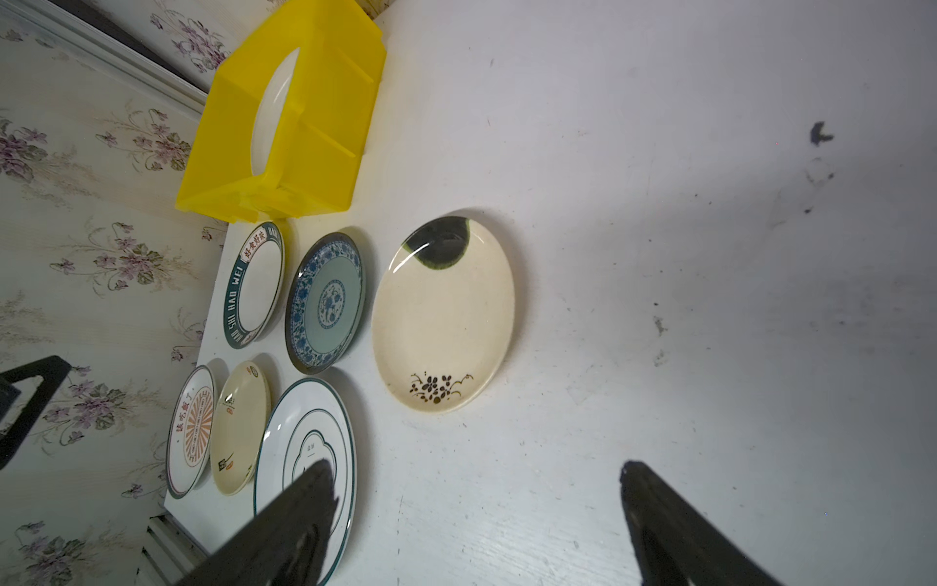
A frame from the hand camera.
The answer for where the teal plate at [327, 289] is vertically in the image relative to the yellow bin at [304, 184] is down.
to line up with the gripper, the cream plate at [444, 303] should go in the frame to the right.
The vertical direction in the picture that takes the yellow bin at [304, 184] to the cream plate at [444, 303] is down.
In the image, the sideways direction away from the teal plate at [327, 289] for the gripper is right.
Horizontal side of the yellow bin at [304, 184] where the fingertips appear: right
